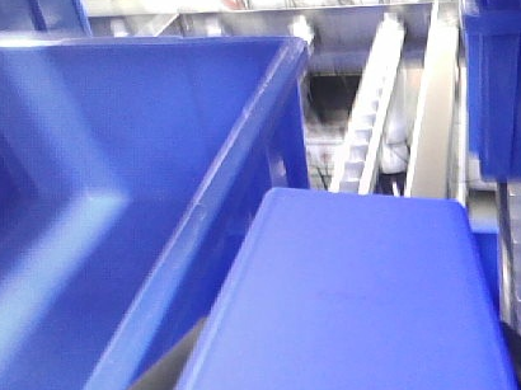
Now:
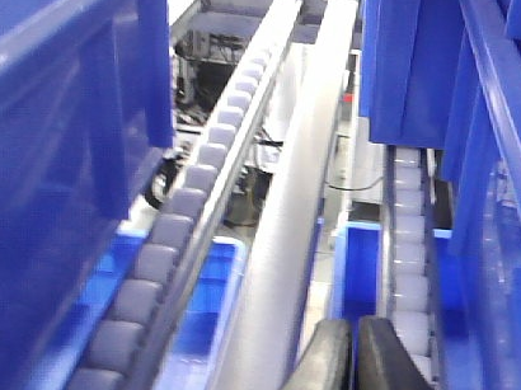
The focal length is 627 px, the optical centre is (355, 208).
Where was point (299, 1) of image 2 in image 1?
[402, 31]
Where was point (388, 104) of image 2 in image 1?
[496, 148]
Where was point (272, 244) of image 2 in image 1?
hidden
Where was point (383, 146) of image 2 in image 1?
[495, 181]
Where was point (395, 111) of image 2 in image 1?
[504, 153]
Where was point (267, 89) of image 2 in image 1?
[383, 132]
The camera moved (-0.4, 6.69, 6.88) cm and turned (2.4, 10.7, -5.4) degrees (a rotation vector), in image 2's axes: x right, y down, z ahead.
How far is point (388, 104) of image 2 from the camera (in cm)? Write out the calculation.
Same point in image 1: (496, 148)
Lens distortion: small
Without the rotation = (496, 148) rotated by (-2.4, -10.7, 5.4) degrees = (380, 183)
Disparity in y = 183 - 104 = 79 px
Pixels from centre = 183 - 208 = -25 px
Depth = (focal length × move down - pixels from centre × move ahead) / disparity = (627 × 6.69 - (-25) × 6.88) / 79 = (4194.63 - (-172)) / 79 = 4366.63 / 79 = 55.3 cm
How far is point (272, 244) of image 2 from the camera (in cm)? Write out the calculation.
Same point in image 1: hidden, so can't triangulate
Estimated depth ≈ 40.4 cm
